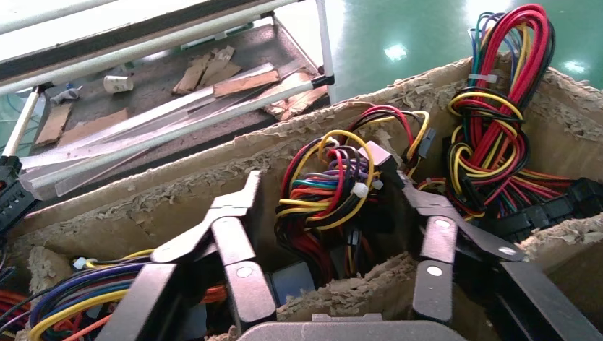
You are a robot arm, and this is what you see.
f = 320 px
1. Let me check the distance from the surface at (512, 66) to the surface at (293, 67).
109 centimeters
2. Could you estimate how far the surface at (233, 34) is from the camera?
148 centimeters
3. From where this photo was taken, how far away is the surface at (293, 67)?
121 centimeters
4. At what distance from the camera does the surface at (73, 238) appear?
18 centimeters
5. what depth is the surface at (512, 66) at
18 centimeters
6. i need the depth for the surface at (204, 48)
144 centimeters
7. please estimate depth for the surface at (537, 94)
18 centimeters
8. Let me know the depth of the surface at (71, 159).
102 centimeters
